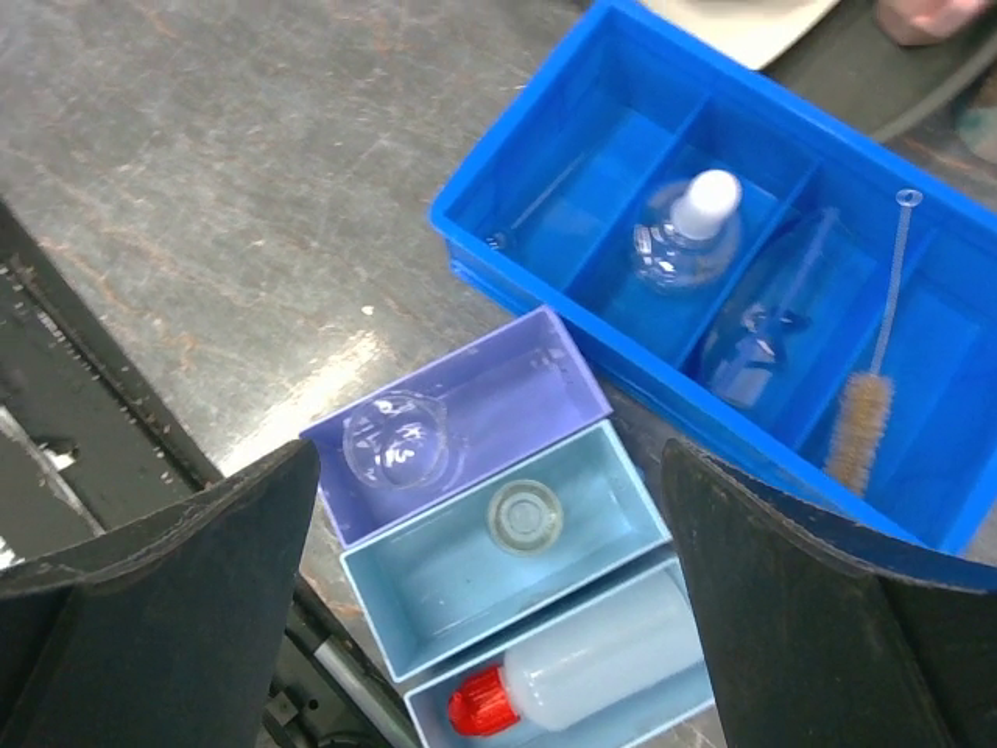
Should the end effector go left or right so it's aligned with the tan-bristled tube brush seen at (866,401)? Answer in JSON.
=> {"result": "right"}
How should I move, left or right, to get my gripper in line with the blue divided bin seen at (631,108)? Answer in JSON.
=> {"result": "right"}
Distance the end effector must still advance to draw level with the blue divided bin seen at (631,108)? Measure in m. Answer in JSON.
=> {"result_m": 0.366}
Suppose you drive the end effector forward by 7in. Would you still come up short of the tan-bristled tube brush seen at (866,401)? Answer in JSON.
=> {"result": false}
